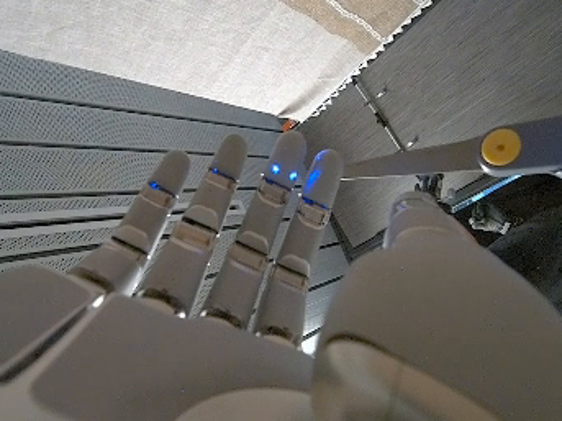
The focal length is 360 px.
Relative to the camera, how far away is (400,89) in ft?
6.52

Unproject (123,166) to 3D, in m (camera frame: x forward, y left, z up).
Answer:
(1.535, 0.669, 0.170)

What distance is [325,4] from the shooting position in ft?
2.72

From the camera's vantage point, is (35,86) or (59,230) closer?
(59,230)

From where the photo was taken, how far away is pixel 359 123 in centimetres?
215.7

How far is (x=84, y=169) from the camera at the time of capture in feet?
4.62

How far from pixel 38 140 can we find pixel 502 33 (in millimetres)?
1969

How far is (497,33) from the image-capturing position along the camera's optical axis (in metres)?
1.70

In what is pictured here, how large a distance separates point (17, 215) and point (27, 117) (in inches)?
15.41

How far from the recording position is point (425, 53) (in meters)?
1.89

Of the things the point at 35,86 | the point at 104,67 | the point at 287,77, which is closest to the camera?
the point at 104,67

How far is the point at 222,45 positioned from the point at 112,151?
94.0 cm

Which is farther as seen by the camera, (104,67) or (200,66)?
(200,66)

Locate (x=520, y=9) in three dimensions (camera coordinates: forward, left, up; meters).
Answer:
(1.636, -1.017, 0.789)

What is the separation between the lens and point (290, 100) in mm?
1095

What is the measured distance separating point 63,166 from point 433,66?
5.698 feet

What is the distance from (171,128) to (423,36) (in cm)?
132.3

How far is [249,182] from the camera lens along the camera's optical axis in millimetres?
2037

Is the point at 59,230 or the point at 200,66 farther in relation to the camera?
the point at 59,230

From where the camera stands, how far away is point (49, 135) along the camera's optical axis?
137.7 cm

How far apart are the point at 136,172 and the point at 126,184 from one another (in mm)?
82

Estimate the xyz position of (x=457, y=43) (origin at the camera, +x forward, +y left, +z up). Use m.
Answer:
(1.798, -0.834, 0.725)

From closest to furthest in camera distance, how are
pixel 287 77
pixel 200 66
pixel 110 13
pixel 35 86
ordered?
pixel 110 13, pixel 200 66, pixel 287 77, pixel 35 86
